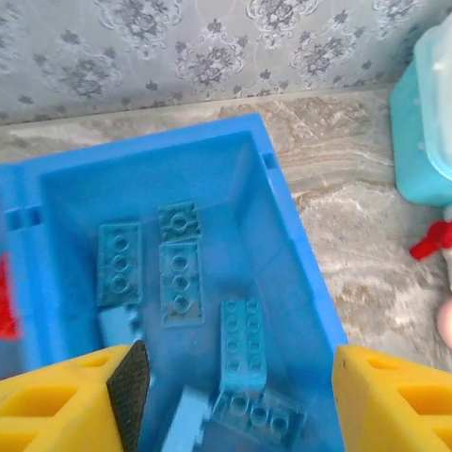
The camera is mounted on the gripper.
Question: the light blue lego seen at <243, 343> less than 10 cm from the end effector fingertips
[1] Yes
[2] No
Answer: 2

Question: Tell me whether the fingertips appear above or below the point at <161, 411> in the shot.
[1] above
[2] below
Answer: 1

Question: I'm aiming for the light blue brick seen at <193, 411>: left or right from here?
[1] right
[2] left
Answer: 2

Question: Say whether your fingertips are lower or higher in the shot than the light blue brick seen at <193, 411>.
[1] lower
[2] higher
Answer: 2

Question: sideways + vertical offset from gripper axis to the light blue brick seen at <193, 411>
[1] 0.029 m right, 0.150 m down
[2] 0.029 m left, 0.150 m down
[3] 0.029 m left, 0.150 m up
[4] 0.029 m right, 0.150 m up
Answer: 2

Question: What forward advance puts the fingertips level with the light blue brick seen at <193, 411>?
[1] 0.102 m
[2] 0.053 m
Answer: 1

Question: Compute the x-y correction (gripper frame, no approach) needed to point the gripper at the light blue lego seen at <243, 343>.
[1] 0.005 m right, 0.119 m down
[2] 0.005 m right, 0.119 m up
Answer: 1

